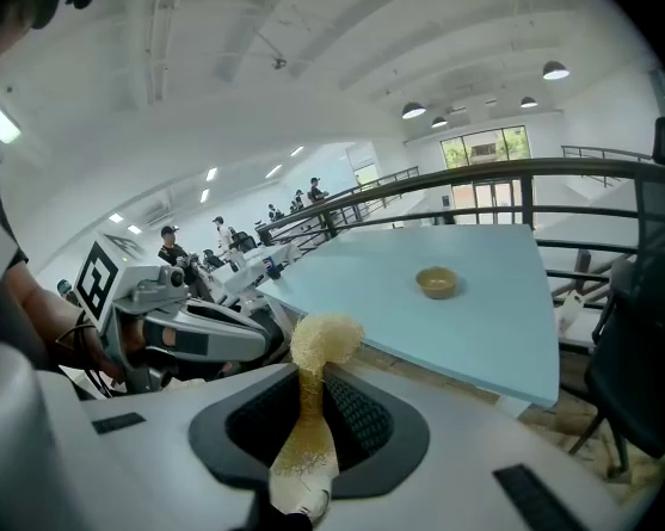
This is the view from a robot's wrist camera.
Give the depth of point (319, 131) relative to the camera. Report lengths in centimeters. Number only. 352.4
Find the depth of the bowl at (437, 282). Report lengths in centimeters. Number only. 50.2
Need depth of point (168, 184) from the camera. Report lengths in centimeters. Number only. 179.7
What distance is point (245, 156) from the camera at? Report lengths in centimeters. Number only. 255.1
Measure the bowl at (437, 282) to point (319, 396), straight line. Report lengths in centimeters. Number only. 51.9
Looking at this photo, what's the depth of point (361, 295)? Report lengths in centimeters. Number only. 60.7
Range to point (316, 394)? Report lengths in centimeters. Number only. 9.4
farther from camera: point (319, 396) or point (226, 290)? point (226, 290)
